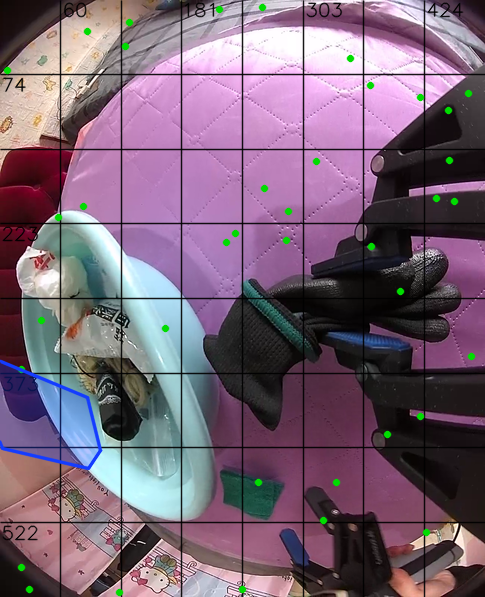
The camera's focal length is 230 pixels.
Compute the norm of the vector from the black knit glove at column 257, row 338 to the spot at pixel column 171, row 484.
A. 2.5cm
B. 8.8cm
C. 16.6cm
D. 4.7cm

C. 16.6cm

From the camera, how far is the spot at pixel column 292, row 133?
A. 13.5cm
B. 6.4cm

A. 13.5cm

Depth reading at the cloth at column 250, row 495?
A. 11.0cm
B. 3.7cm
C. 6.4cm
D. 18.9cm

D. 18.9cm

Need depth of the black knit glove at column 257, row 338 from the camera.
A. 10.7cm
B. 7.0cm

A. 10.7cm

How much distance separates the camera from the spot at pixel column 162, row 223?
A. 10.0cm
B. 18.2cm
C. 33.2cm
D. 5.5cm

B. 18.2cm

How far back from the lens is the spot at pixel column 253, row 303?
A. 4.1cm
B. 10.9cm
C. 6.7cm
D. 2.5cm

B. 10.9cm

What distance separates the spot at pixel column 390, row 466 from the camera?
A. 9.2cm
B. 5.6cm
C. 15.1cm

C. 15.1cm

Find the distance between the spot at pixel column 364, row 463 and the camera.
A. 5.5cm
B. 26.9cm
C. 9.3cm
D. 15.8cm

D. 15.8cm

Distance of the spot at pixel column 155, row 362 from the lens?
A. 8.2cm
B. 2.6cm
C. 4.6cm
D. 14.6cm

A. 8.2cm

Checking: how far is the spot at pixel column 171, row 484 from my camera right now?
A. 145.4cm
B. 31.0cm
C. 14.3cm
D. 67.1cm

C. 14.3cm

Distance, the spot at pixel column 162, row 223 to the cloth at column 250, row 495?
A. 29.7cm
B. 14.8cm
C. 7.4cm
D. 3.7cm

A. 29.7cm

